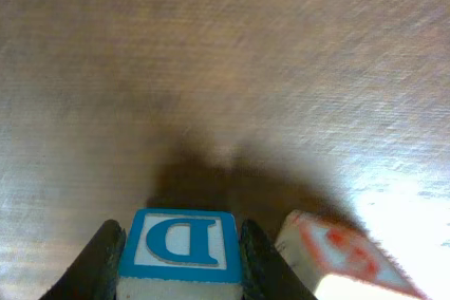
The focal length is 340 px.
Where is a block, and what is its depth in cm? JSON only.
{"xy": [179, 261], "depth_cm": 7.8}
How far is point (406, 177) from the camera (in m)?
0.103
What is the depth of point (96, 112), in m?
0.102
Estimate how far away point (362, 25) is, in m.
0.095
